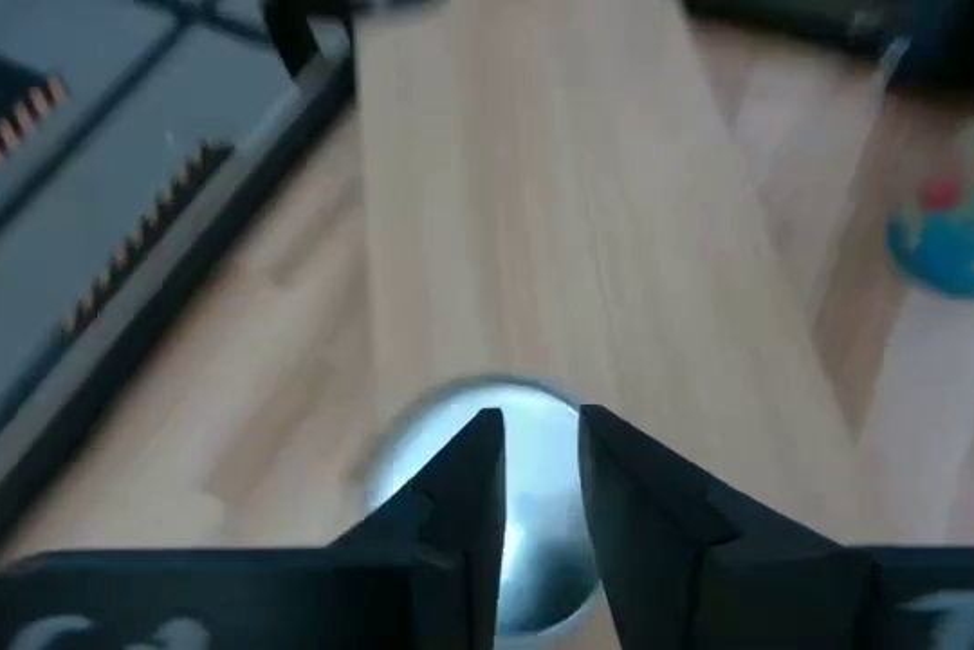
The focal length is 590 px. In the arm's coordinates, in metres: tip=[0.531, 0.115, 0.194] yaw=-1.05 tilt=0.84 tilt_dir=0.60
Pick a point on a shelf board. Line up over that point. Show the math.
Shelf board: at (534, 217)
Going straight down, the gripper lands at: (547, 556)
Error right in the picture ≈ 0.002 m
Error up in the picture ≈ 0.157 m
Picture right, in the arm's axes = (cos(yaw), sin(yaw)) = (cos(-1.05), sin(-1.05)) = (0.498, -0.867)
Picture up, in the arm's axes = (-sin(yaw), cos(yaw)) = (0.867, 0.498)
Move = error right × picture right + error up × picture up = 0.002 × (0.498, -0.867) + 0.157 × (0.867, 0.498) = (0.137, 0.076) m
Target = tip + move = (0.531, 0.115) + (0.137, 0.076) = (0.668, 0.191) m
Distance to move = √(0.137² + 0.076²) = 0.157 m
Lined up before moving (within 0.02 m)? 0.157 ≥ 0.02, so no
